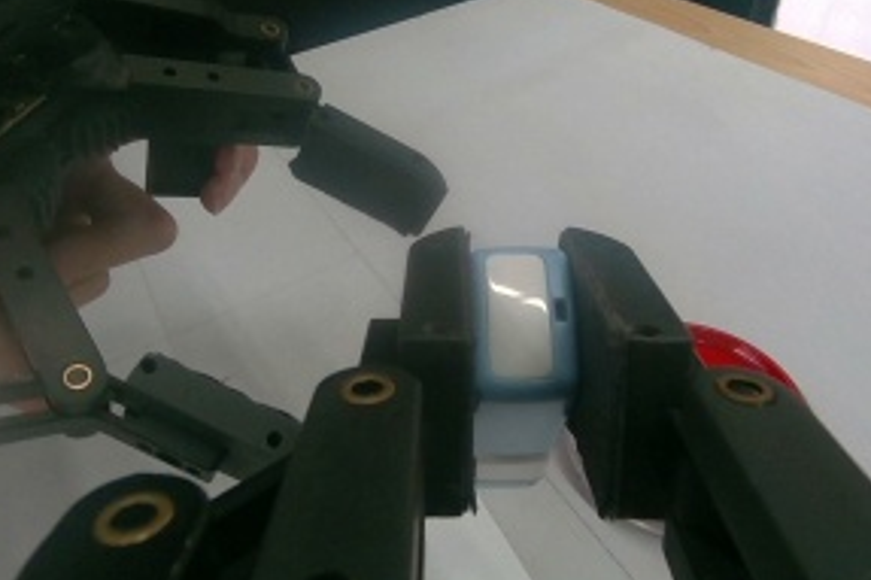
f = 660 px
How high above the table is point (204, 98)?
About 13.0 cm.
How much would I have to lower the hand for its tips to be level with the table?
About 12.3 cm.
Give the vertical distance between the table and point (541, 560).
About 0.0 cm.
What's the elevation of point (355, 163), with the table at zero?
About 10.7 cm.
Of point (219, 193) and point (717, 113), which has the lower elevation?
Point (717, 113).
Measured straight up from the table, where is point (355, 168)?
About 10.5 cm.
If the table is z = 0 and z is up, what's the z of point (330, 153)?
About 11.0 cm.
